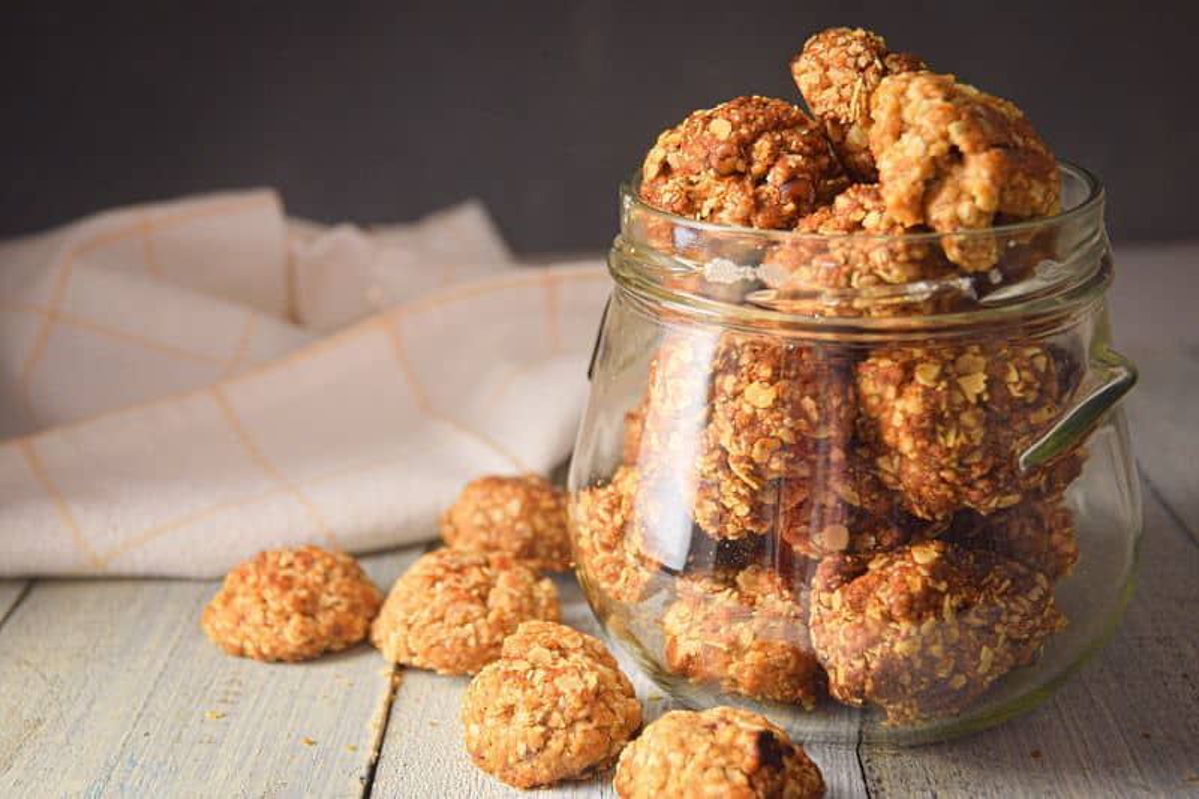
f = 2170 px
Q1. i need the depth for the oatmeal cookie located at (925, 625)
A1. Looks like 422 mm.

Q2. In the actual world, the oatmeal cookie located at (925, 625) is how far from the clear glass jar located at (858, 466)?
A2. Looks like 34 mm.

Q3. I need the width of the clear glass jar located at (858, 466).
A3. 111 mm

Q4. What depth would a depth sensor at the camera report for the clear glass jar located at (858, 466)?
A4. The clear glass jar located at (858, 466) sits about 424 mm away.

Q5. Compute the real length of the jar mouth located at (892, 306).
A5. 96 mm or so.

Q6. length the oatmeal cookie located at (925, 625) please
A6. Around 48 mm long.

